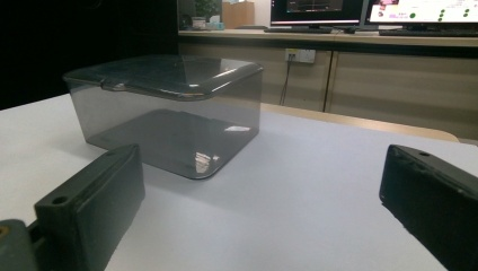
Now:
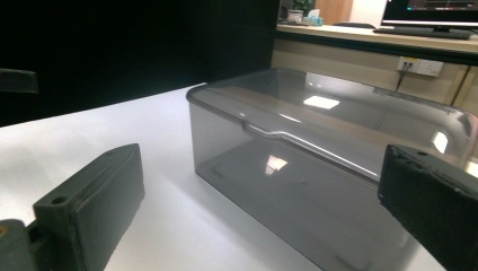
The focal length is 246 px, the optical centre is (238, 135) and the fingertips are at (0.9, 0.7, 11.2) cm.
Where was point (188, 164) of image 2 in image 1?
[81, 138]
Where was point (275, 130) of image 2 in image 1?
[121, 82]
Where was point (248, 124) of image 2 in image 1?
[104, 84]
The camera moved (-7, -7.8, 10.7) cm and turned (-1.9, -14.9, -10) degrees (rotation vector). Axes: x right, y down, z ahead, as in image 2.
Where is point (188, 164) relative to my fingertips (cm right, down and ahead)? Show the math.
Same point in image 1: (81, 138)
Lens distortion: small
Corrected for the turn = (81, 138) rotated by (1.9, 14.9, 10) degrees = (162, 111)
Parallax in y = 111 - 164 = -53 px
Pixels from centre = 111 - 135 = -24 px
Depth = (focal length * move down - pixels from centre * move ahead) / parallax = (246 * (-7.8) - (-24) * 10.7) / (-53) = (-1918.8 - (-256.8)) / (-53) = -1662 / (-53) = 31.4 cm
Right of the camera = (x - centre x) * depth / focal length = (188 - 238) * 31.4 / 246 = -6.4 cm
Down from the camera = (y - centre y) * depth / focal length = (164 - 135) * 31.4 / 246 = 3.7 cm
From the fingertips = (right, down, depth) - fingertips = (-6.4, 3.7, 31.4) - (0.9, 0.7, 11.2) = (-7.3, 3.0, 20.2) cm
Would the fingertips close on that exact spot? no
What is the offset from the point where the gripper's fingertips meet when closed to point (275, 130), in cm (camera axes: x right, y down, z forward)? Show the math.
Same point in image 1: (121, 82)
Lens distortion: small
Corrected for the turn = (121, 82) rotated by (1.9, 14.9, 10) degrees = (202, 65)
Parallax in x = 202 - 275 = -73 px
Pixels from centre = 202 - 238 = -36 px
Depth = (focal length * move right - pixels from centre * move ahead) / parallax = (246 * (-7) - (-36) * 10.7) / (-73) = (-1722 - (-385.2)) / (-73) = -1336.8 / (-73) = 18.3 cm
Right of the camera = (x - centre x) * depth / focal length = (275 - 238) * 18.3 / 246 = 2.8 cm
Down from the camera = (y - centre y) * depth / focal length = (130 - 135) * 18.3 / 246 = -0.4 cm
From the fingertips = (right, down, depth) - fingertips = (2.8, -0.4, 18.3) - (0.9, 0.7, 11.2) = (1.9, -1.1, 7.1) cm
Would the fingertips close on that exact spot? no
